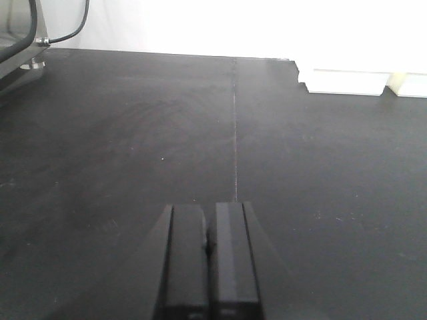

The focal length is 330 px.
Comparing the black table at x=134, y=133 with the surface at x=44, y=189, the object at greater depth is the black table at x=134, y=133.
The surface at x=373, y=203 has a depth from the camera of 35.5 cm.
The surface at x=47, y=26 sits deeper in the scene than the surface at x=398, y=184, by 39.8 cm.
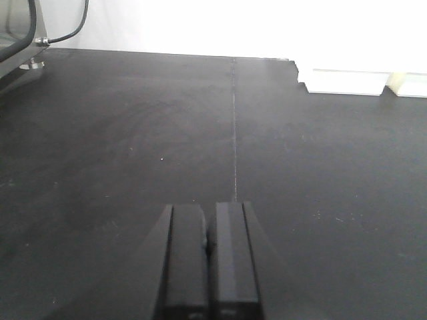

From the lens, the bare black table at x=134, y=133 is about 46.0 cm away.
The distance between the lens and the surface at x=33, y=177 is 37.2 cm.
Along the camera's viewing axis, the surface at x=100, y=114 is 50.3 cm out.
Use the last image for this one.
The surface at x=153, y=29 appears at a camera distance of 77.3 cm.
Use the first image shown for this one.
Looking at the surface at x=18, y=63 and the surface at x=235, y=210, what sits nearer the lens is the surface at x=235, y=210.
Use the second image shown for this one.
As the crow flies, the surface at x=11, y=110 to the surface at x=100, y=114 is 13.8 cm.
